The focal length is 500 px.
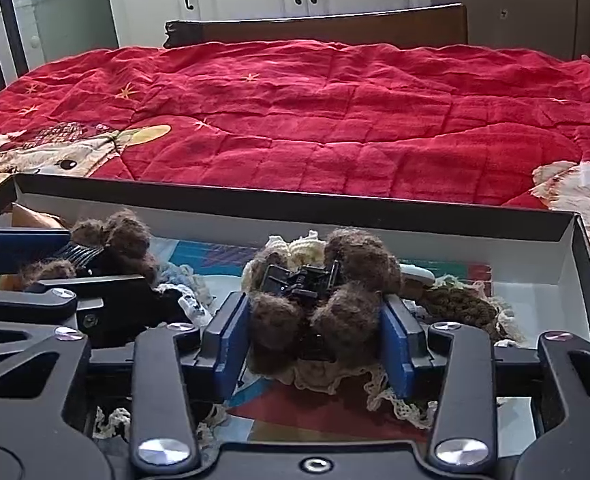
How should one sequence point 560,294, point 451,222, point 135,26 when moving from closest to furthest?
point 560,294 → point 451,222 → point 135,26

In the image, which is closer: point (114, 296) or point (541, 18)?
point (114, 296)

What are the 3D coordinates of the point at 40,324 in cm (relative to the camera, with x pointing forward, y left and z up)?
(13.2, 7.3, -2.6)

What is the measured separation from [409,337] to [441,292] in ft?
0.211

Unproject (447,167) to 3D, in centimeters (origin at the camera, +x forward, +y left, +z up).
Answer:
(30.9, -9.7, 4.5)

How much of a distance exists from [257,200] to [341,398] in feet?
0.347

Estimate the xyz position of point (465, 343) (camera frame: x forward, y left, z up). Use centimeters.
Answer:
(9.1, -3.2, -2.0)

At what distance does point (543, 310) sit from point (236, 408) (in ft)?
0.428

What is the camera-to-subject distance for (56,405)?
65mm

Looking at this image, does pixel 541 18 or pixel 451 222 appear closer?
pixel 451 222

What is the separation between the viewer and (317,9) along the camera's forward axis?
1649mm

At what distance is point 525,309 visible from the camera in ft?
0.654

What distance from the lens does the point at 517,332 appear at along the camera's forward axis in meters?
0.180

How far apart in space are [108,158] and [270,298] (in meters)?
0.285

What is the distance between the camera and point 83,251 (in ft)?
0.619

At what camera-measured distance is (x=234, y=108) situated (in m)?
0.426

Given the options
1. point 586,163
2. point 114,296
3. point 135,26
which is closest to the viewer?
point 114,296

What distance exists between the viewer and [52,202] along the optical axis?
0.287 meters

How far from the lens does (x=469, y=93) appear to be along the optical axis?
0.413 meters

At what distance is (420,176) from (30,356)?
265 millimetres

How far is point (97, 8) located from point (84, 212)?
7.090 feet

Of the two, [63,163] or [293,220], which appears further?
[63,163]

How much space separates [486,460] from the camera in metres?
0.057
